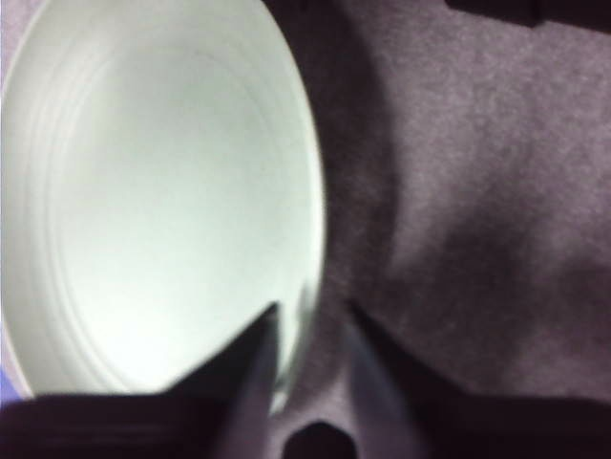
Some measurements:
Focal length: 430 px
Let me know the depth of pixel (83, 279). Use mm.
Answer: 226
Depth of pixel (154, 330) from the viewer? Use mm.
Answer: 185
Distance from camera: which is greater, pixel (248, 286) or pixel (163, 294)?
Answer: pixel (163, 294)
